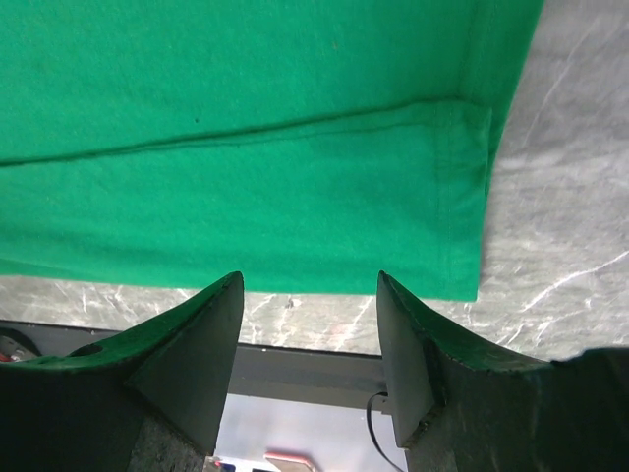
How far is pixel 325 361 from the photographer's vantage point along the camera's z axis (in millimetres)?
342

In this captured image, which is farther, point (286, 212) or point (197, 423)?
point (286, 212)

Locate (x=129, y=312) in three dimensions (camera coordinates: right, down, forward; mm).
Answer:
(-171, 69, 339)

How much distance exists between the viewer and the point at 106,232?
9.69 inches

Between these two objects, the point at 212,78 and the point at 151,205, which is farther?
the point at 151,205

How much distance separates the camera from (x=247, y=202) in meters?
0.206

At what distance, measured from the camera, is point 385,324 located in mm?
124

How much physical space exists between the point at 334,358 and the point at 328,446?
0.300m

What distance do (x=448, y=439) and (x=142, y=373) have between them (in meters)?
0.055

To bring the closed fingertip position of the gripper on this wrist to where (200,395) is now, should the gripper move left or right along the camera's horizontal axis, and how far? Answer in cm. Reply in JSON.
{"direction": "left", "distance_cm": 2.6}

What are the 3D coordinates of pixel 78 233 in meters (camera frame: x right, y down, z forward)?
(-0.160, 0.000, 0.251)

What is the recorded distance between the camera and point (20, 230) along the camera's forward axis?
0.257 metres

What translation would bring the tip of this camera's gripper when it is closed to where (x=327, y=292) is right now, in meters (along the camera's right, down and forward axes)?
(0.009, 0.020, 0.105)

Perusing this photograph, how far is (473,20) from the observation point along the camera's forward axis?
0.126 meters

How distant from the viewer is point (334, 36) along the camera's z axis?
138 mm

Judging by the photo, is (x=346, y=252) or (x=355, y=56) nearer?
(x=355, y=56)

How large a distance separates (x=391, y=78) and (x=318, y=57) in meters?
0.029

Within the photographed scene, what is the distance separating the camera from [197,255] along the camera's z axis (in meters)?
0.249

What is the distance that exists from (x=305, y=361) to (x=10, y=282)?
269mm

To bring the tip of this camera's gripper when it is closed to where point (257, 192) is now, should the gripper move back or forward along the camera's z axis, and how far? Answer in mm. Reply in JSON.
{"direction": "forward", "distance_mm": 51}

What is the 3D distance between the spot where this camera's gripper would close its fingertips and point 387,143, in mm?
67

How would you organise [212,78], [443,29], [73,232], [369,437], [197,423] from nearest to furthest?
[197,423], [443,29], [212,78], [73,232], [369,437]

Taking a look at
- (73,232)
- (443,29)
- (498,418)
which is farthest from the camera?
(73,232)

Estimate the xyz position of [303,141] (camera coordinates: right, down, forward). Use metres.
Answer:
(-0.008, -0.041, 0.172)

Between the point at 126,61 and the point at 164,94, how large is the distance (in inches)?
0.74

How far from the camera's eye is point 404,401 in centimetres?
9.7

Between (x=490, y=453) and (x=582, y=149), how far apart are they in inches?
5.72
